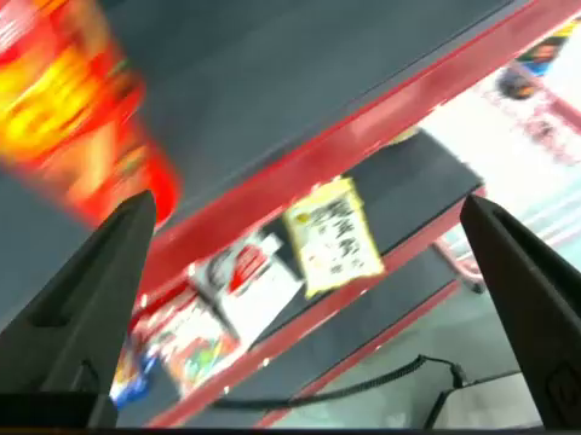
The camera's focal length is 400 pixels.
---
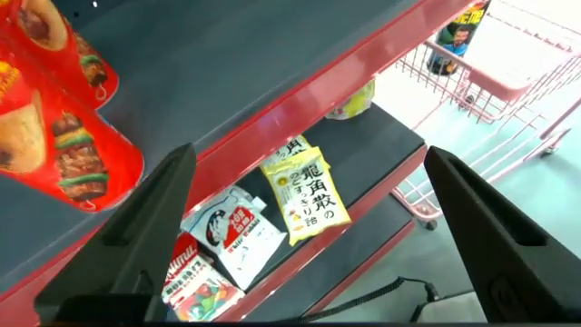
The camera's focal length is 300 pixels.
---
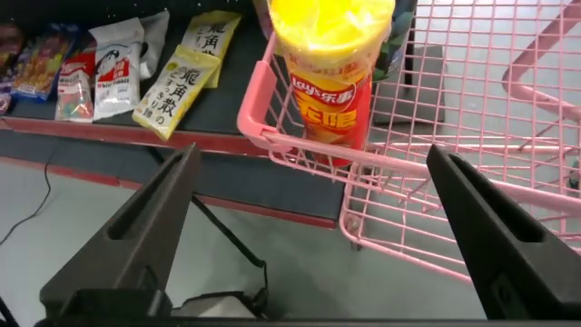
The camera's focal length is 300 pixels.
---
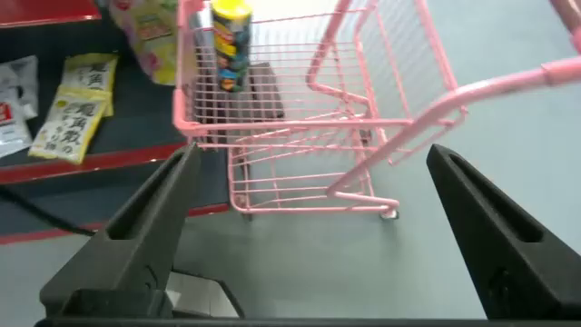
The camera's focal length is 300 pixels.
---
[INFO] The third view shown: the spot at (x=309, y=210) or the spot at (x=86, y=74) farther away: The spot at (x=309, y=210)
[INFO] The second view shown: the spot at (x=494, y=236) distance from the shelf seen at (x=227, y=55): 27.4 centimetres
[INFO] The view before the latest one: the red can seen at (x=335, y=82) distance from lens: 18.4 centimetres
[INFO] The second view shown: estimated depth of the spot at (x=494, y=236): 8.6 centimetres
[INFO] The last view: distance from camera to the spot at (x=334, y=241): 112.9 centimetres
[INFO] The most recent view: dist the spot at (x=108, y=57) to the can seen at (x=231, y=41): 46.4 centimetres
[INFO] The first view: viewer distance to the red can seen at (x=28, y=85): 16.5 centimetres
